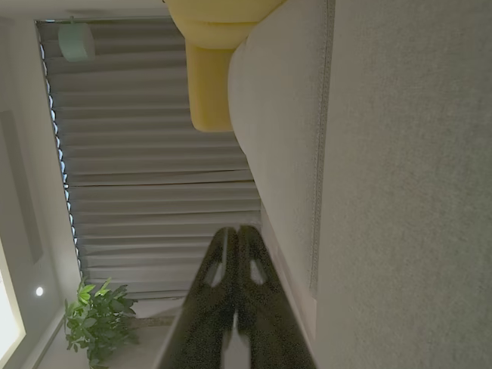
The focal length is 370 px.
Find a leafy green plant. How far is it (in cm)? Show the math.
Position in the image: (100, 315)
Opposite edges: (65, 330), (130, 324)
Span in the image = √((130 − 65)² + (330 − 324)²) = 65 px
Actual span ≈ 58.1 cm
Depth = focal length × actual span / span in the image = 370 × 58.1 / 65 = 330.7 cm
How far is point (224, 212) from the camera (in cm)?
401.7
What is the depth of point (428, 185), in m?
0.191
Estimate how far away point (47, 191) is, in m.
3.855
